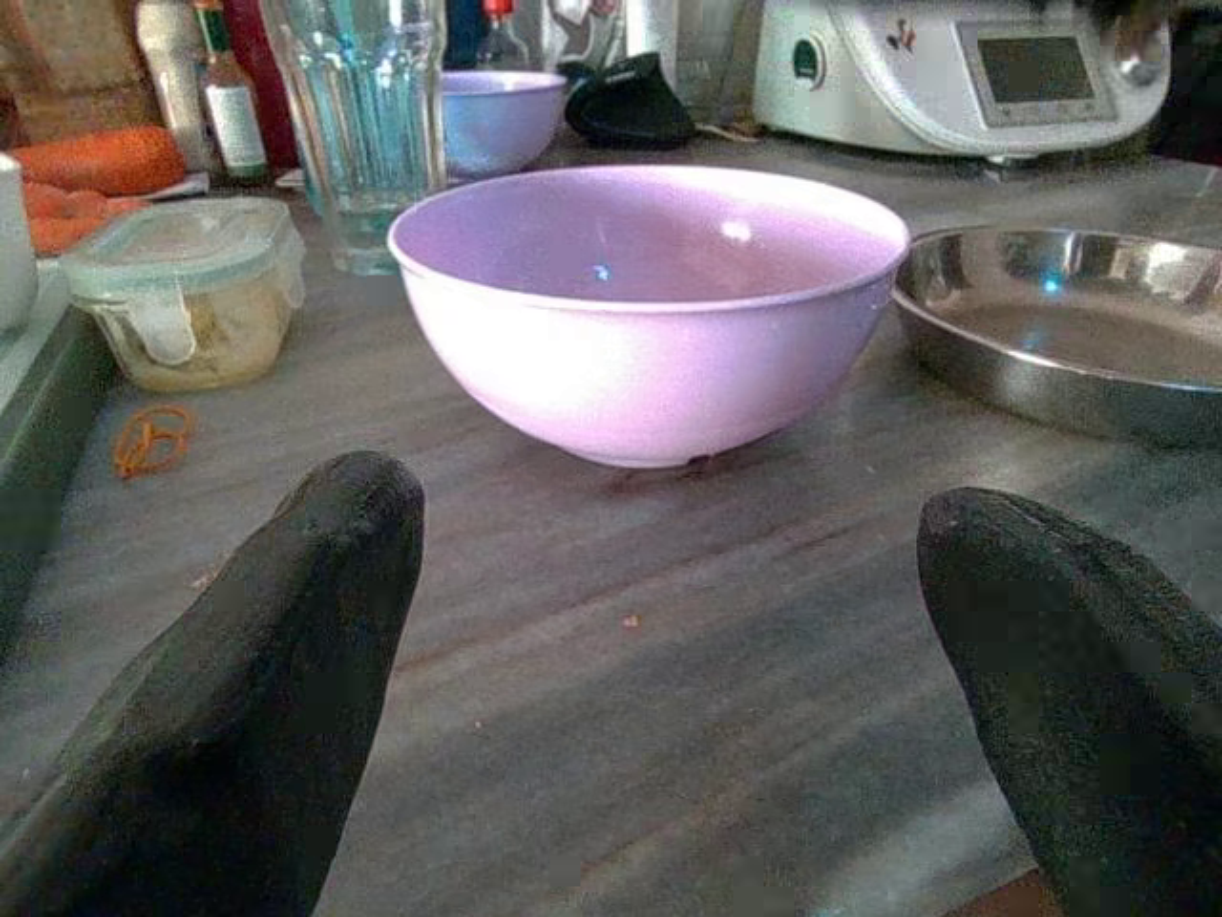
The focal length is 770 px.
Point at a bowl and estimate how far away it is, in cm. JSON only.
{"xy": [652, 316], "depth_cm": 16.3}
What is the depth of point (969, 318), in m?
0.297
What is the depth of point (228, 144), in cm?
54.0
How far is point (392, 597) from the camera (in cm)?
8.9
